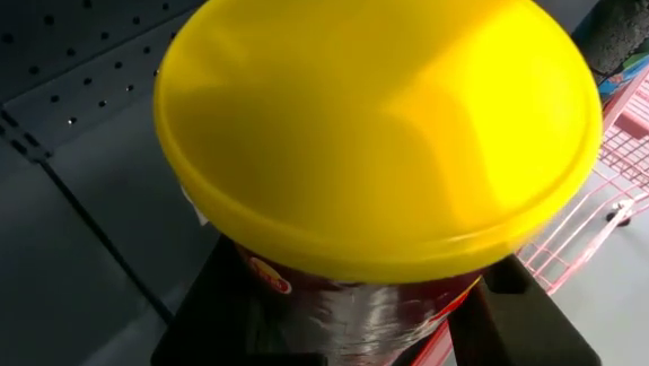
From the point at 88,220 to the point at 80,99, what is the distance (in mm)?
93

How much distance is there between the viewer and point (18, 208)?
0.882ft

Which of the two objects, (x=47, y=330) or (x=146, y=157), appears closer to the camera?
(x=47, y=330)

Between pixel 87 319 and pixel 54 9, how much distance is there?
7.71 inches

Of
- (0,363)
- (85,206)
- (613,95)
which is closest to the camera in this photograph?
(0,363)

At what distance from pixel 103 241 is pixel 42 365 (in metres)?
0.081

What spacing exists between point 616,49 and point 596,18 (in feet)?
0.095

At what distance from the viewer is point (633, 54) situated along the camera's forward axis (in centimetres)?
29.4

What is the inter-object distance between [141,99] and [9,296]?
17.5 centimetres

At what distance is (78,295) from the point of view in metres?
0.241

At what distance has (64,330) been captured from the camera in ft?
0.753

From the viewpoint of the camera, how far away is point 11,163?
27.9 centimetres

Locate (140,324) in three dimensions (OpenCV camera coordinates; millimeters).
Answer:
(-118, 91, 234)

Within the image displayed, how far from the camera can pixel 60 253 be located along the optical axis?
254 mm

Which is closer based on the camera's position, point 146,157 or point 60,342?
point 60,342

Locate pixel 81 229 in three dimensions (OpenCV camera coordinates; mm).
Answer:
(-173, 34, 264)

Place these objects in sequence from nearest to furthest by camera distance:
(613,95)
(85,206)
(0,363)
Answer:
(0,363) → (85,206) → (613,95)

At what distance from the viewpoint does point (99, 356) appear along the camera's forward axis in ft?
0.733

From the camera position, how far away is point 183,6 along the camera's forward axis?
29.5cm

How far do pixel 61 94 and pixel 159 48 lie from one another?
80mm

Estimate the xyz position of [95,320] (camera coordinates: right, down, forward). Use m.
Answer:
(-0.146, 0.088, 0.234)

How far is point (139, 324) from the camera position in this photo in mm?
234

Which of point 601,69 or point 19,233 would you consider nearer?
point 19,233
